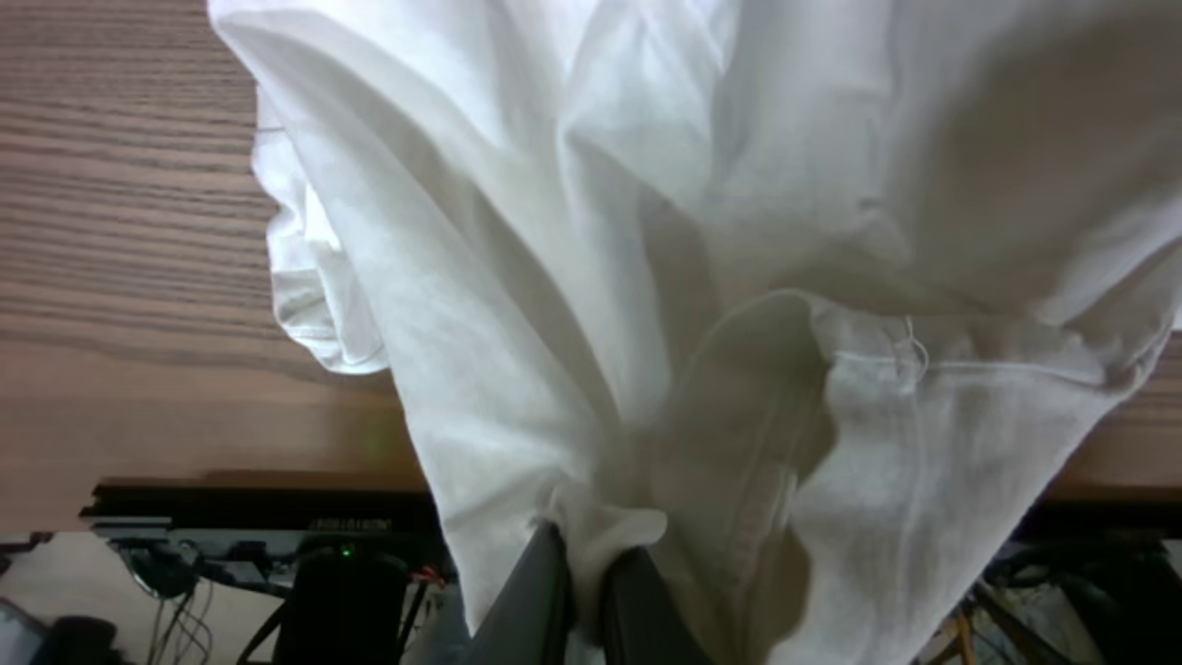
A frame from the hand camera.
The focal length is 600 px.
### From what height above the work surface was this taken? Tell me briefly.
The camera is 7.5 inches above the work surface.

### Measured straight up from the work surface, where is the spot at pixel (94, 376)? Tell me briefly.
The spot at pixel (94, 376) is 0.0 inches above the work surface.

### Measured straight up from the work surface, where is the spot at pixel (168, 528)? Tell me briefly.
Measured up from the work surface, the spot at pixel (168, 528) is at 1.0 inches.

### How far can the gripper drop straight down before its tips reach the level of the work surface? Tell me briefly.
The tool tip's height over the work surface is 5.8 inches.

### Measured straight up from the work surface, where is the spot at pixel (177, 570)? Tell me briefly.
Relative to the work surface, the height of the spot at pixel (177, 570) is 1.2 inches.

